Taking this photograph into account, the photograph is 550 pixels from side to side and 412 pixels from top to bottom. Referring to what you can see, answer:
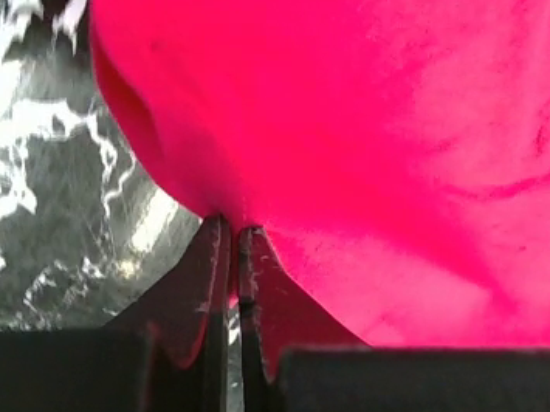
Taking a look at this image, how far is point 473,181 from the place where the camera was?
0.349 meters

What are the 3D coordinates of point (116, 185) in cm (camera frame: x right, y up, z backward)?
(-6.1, 0.8, -22.9)

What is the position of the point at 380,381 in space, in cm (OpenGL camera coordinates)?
(0.7, -1.2, -4.5)

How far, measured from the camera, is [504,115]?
0.333 metres

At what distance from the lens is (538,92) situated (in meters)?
0.338

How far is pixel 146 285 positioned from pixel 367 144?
212mm

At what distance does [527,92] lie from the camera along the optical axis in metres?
0.334

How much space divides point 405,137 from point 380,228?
2.00 inches

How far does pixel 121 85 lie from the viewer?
0.200 meters

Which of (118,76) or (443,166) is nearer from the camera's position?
(118,76)

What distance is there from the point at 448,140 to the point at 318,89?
0.093 meters

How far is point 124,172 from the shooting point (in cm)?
22.9

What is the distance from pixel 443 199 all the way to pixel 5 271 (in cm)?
23.1

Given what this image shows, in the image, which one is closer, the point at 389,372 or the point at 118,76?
the point at 389,372

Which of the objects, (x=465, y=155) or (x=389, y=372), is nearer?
(x=389, y=372)

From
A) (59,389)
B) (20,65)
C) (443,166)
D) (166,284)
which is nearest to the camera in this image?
(59,389)

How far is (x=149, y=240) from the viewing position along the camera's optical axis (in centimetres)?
25.1

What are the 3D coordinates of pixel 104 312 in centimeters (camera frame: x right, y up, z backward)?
(-2.4, -1.5, -8.5)

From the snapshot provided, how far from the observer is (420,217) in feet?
1.117

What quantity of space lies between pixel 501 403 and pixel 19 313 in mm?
233

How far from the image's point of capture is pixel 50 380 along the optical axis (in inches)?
1.43

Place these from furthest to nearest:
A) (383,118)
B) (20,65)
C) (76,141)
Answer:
(383,118) > (76,141) > (20,65)

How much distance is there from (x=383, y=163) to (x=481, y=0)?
91mm
